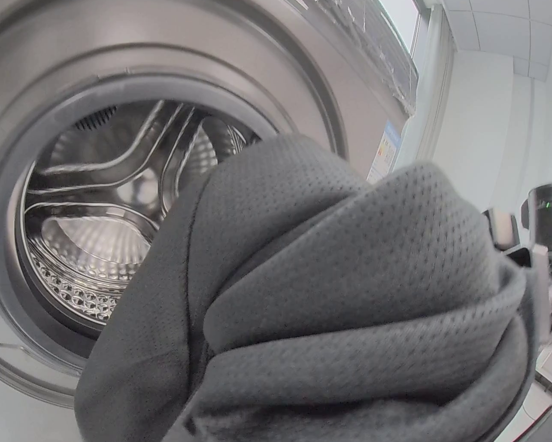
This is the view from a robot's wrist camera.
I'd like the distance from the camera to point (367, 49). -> 8.2 inches
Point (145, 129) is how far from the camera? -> 13.8 inches
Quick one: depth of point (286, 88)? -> 7.4 inches
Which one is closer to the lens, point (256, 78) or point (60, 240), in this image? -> point (256, 78)
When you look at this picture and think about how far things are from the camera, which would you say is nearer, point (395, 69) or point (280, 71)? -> point (280, 71)
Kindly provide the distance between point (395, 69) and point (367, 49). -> 3.1 inches
